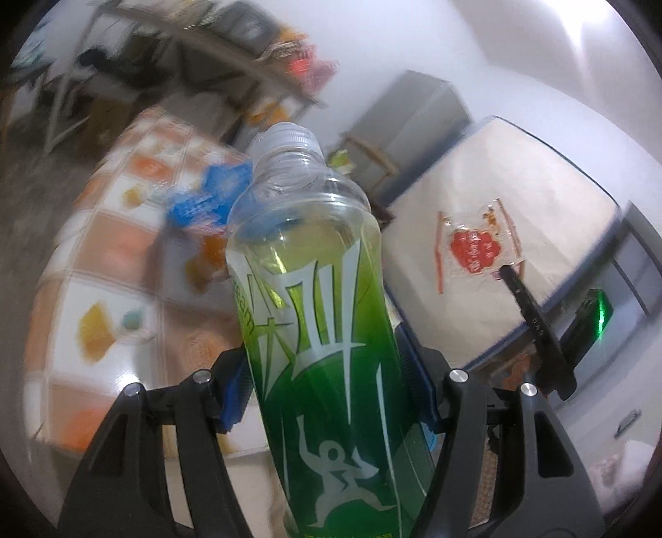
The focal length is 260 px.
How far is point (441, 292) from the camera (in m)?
1.689
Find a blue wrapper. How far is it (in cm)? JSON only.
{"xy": [207, 199], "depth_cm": 23.5}
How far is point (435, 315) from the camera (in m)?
1.667
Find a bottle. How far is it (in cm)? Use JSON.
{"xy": [322, 331], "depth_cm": 8.2}
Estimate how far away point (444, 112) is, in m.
1.796
